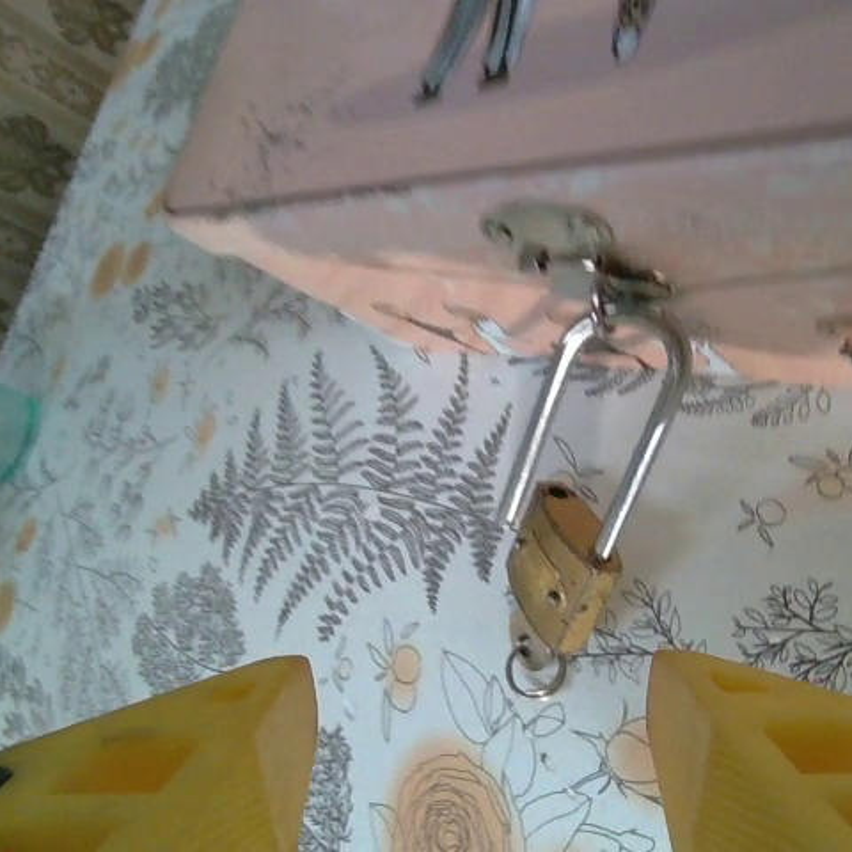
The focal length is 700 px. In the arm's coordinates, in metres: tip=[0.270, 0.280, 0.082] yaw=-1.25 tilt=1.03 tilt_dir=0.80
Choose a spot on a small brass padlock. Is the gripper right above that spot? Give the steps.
Small brass padlock: pixel (561, 572)
Going straight down, the gripper lands at: (688, 704)
Gap right in the image ≈ -0.016 m
Gap up in the image ≈ 0.027 m
Image right, in the arm's axes = (cos(yaw), sin(yaw)) = (cos(-1.25), sin(-1.25)) = (0.315, -0.949)
Image up, in the arm's axes = (-sin(yaw), cos(yaw)) = (0.949, 0.315)
Move = gap right · image right + gap up · image up = -0.016 · (0.315, -0.949) + 0.027 · (0.949, 0.315) = (0.021, 0.024) m
Goal = tip + move = (0.270, 0.280) + (0.021, 0.024) = (0.291, 0.304) m
Distance to move = √(0.021² + 0.024²) = 0.032 m
Lined up (within 0.02 m)? 0.032 ≥ 0.02, so no
